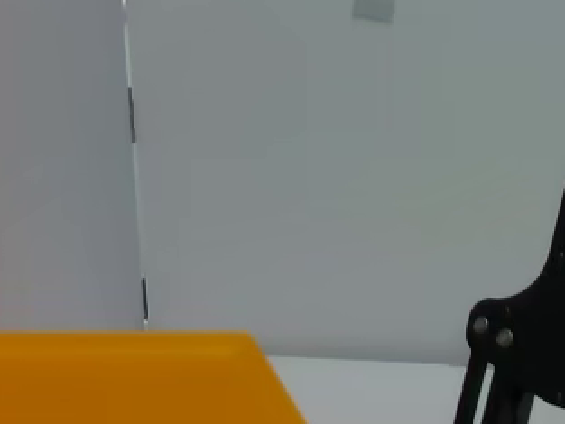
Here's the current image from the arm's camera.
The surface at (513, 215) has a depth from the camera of 30.8 in.
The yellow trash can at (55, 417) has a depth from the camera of 19.5 in.
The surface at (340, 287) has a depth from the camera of 32.6 in.
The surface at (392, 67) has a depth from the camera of 31.0 in.
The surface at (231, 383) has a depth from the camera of 18.7 in.
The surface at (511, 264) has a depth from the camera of 31.1 in.
